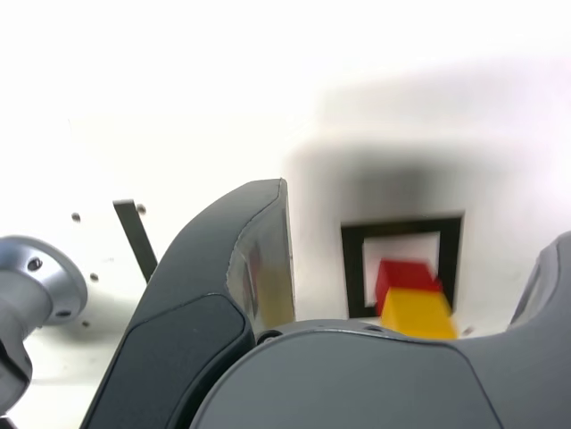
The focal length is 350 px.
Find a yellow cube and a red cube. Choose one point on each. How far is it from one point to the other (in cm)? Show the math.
Yellow cube: pixel (416, 313), depth: about 24.8 cm
Red cube: pixel (406, 273), depth: about 28.4 cm
Difference in the image plane: about 2.3 cm
Depth difference = 28.4 - 24.8 = 3.6 cm
Total distance = sqrt(difference in the image plane^2 + depth difference^2) = sqrt(2.3^2 + 3.6^2) = 4.3 cm
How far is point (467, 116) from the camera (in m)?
0.241
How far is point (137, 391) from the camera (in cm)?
5.9
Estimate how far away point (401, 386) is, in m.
0.051
